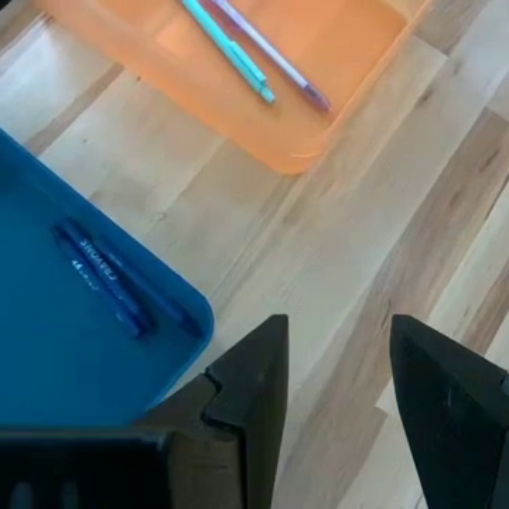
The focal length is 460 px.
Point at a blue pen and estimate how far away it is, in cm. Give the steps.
Pixel: (71, 252)
Endpoints: (52, 228), (138, 335)
Apparent span = sqrt((138 - 52)**2 + (335 - 228)**2) = 137 px
Real span ~ 8.7 cm
Depth = focal length * real span / apparent span = 460 * 8.7 / 137 = 29.2 cm
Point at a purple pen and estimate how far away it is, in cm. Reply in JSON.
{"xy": [241, 23], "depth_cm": 32.8}
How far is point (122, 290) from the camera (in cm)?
27.4
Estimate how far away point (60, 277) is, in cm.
27.8
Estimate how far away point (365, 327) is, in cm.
29.2
